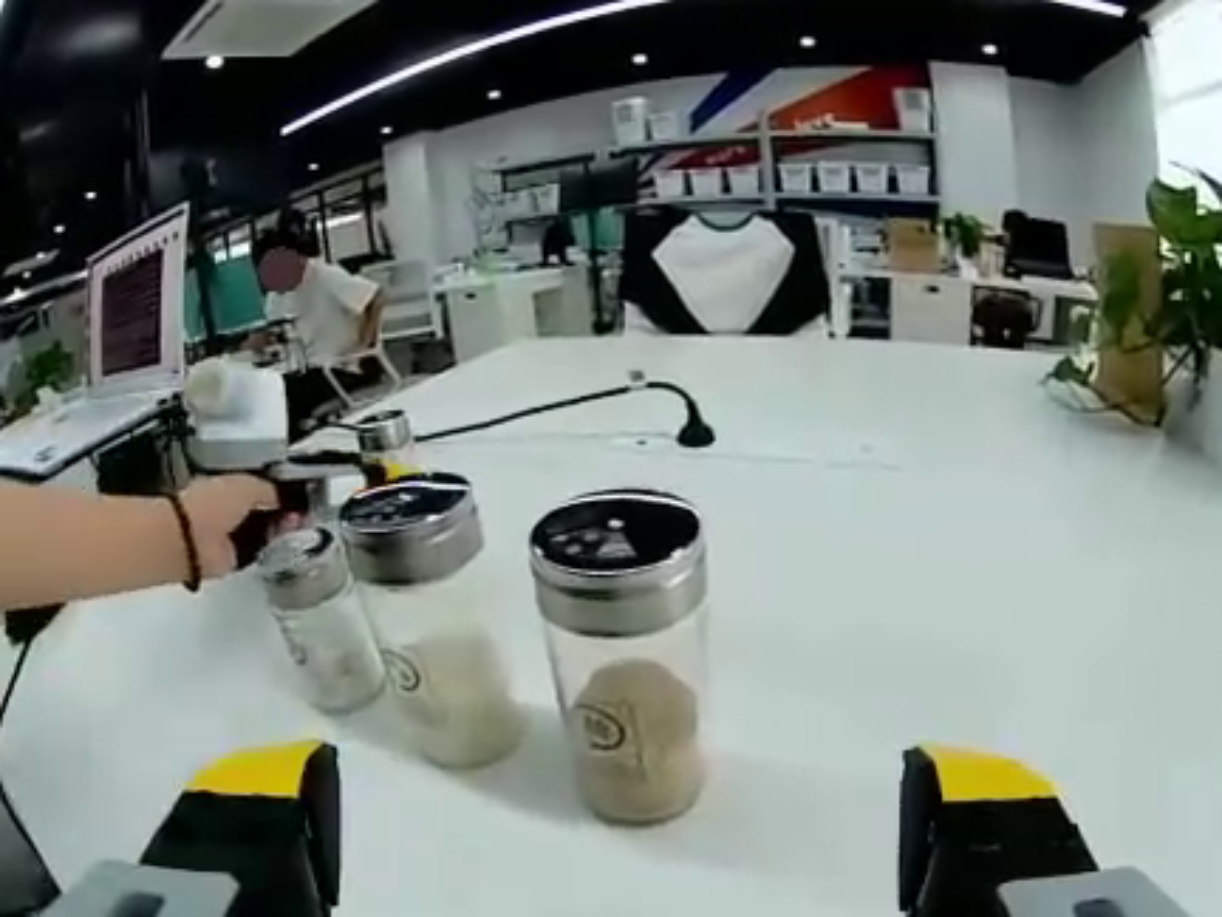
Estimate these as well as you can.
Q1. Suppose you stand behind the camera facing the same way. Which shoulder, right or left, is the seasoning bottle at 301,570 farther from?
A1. Right

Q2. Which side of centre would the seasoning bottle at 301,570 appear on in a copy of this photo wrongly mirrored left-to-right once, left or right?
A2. Right

